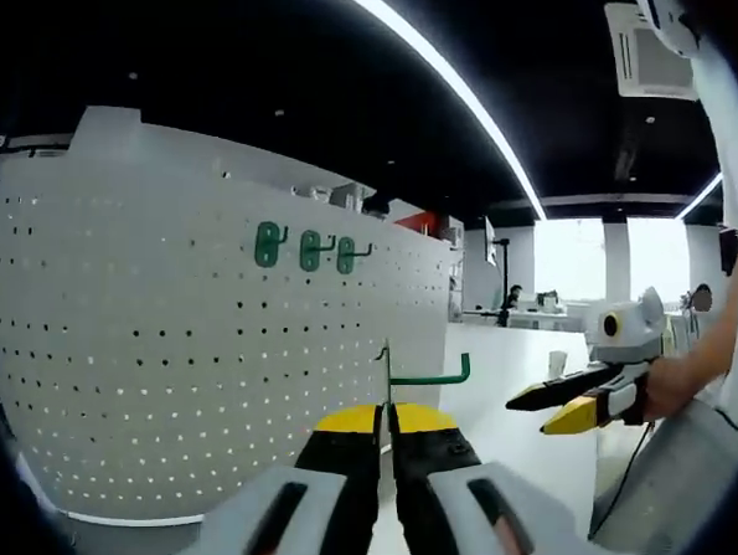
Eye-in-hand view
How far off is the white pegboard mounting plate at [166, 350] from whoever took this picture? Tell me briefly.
Looking through the camera, the white pegboard mounting plate at [166, 350] is about 0.170m away.
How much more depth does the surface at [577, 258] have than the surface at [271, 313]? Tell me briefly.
The range offset of the surface at [577, 258] beyond the surface at [271, 313] is 3.871m.
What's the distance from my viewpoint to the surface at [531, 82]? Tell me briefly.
From the viewpoint of this photo, the surface at [531, 82] is 1.605m away.
